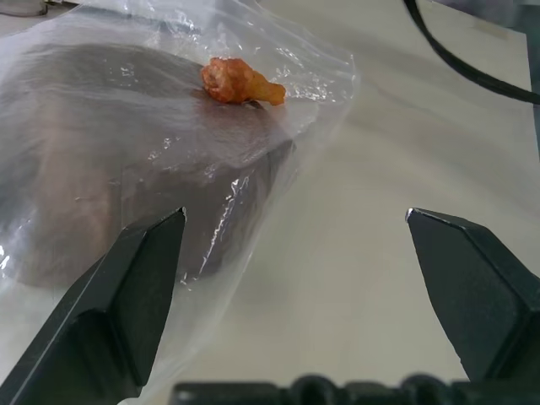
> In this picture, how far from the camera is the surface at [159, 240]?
It's about 8.0 centimetres away.
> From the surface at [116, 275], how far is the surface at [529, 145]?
It comes to 40.1 centimetres.
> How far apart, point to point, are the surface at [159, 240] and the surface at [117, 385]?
The distance is about 3.2 centimetres.
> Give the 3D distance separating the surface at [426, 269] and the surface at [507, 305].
About 3.0 centimetres, straight-line.
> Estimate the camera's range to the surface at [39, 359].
Around 5.3 centimetres.
